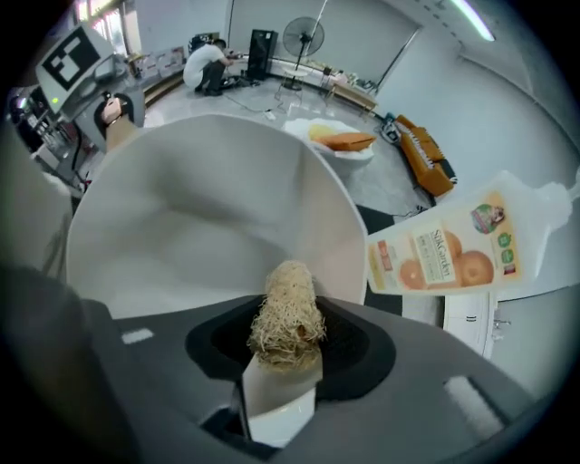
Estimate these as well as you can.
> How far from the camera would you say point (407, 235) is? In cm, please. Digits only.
15.1
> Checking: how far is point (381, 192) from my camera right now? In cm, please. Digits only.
145.5
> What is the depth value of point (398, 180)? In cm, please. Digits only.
168.0
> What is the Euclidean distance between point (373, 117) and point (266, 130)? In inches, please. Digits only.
155.3
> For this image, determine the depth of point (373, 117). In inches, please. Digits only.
95.5
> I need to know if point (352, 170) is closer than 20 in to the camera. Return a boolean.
false
